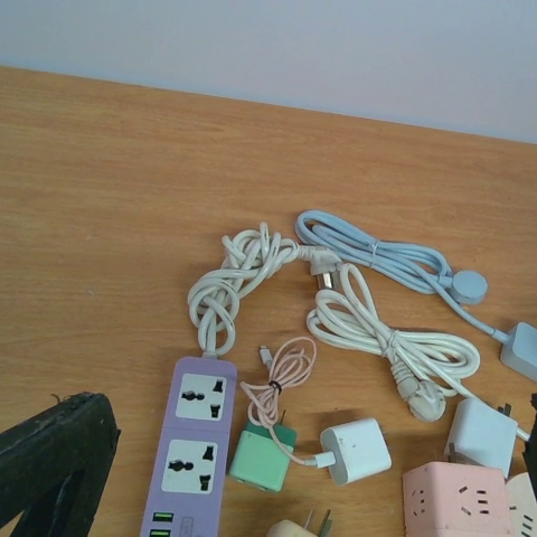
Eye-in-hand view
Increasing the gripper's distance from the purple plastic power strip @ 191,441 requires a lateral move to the right.
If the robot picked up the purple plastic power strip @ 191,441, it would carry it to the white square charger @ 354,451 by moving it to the right in the frame.
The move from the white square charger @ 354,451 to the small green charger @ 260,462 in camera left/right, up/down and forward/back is 70 mm to the left, 2 mm down and 15 mm back.
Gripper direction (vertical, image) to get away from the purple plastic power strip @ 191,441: up.
